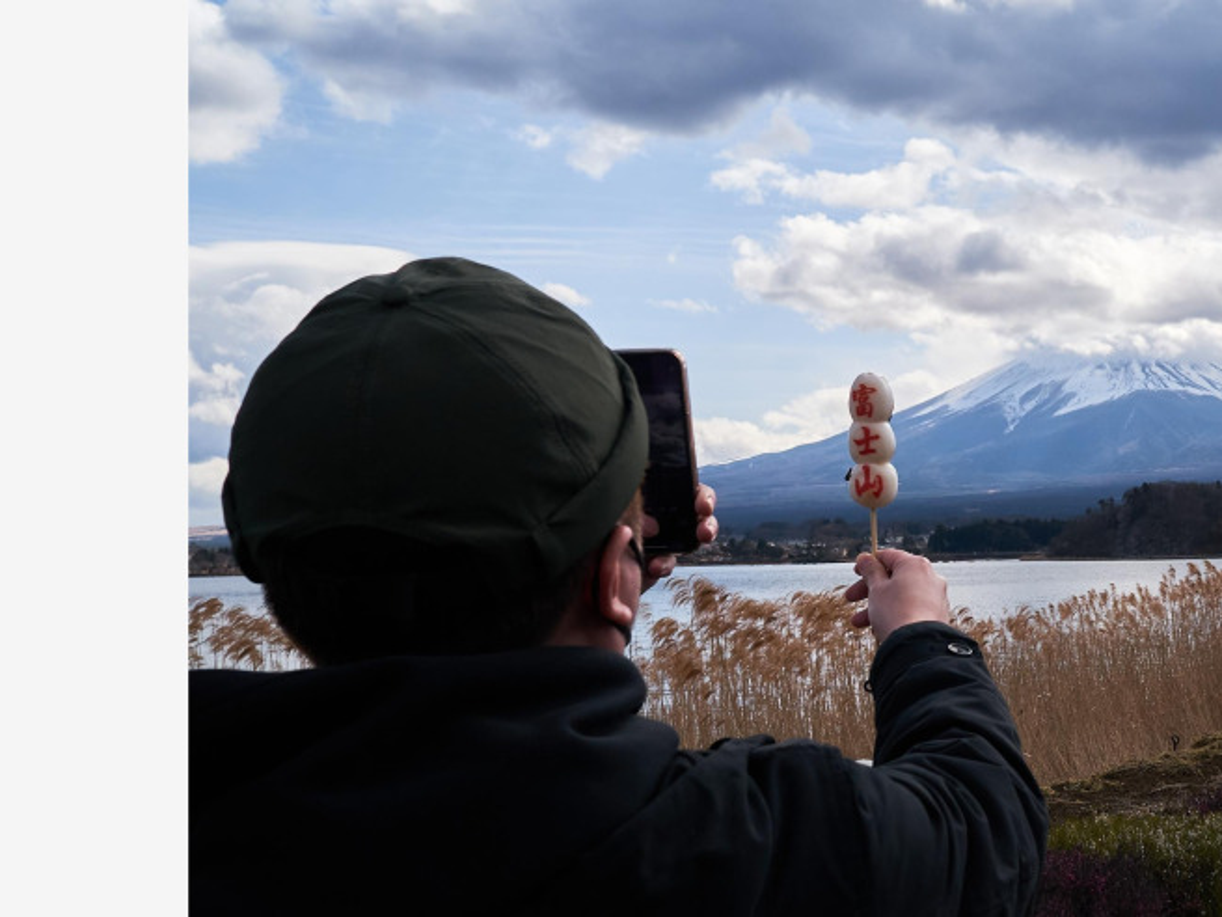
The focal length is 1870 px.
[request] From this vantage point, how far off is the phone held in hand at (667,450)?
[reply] About 1.34 metres.
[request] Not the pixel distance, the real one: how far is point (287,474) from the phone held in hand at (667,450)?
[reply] About 0.27 metres.
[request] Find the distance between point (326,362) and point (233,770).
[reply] About 0.27 metres.
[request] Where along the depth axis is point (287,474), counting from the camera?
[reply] About 1.21 metres.
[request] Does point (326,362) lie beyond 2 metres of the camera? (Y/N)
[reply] N.
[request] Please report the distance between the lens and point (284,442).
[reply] About 1.21 metres.
